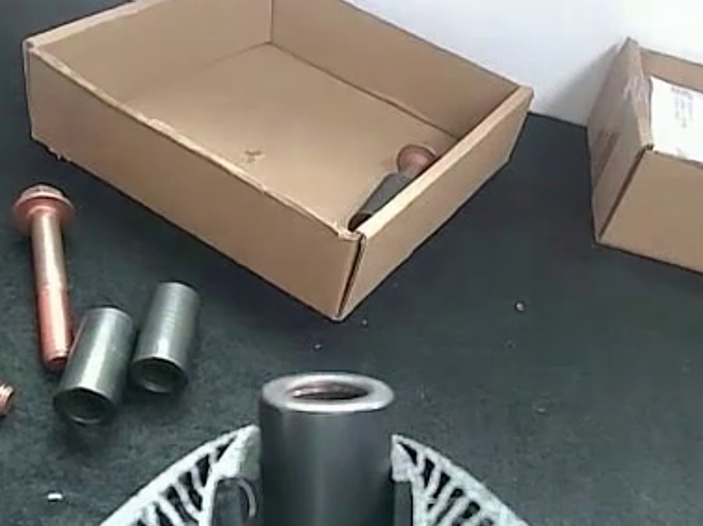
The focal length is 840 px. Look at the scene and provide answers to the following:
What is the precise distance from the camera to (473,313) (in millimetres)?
322

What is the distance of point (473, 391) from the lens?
11.46 inches

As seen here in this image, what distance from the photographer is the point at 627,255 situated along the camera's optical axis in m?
0.374

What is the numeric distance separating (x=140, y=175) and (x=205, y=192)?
0.031 metres

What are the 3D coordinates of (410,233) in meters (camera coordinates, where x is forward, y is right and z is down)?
(0.321, 0.022, -0.011)

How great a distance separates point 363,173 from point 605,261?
11.1cm

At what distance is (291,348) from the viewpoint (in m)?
0.288

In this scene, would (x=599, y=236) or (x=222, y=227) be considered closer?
(x=222, y=227)

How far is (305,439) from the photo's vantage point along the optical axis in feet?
0.376

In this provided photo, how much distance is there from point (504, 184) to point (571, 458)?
157 millimetres

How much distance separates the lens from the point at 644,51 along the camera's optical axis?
1.416ft

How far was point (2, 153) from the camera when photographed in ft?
1.092

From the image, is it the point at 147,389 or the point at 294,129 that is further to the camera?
the point at 294,129

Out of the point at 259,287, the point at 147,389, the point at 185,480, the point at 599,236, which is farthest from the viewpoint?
the point at 599,236

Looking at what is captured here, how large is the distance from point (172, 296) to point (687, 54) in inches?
11.82

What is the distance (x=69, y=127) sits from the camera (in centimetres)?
32.1

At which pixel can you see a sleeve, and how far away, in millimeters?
(326,521), 115 millimeters

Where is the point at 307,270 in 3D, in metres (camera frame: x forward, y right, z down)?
(0.290, -0.015, 0.003)
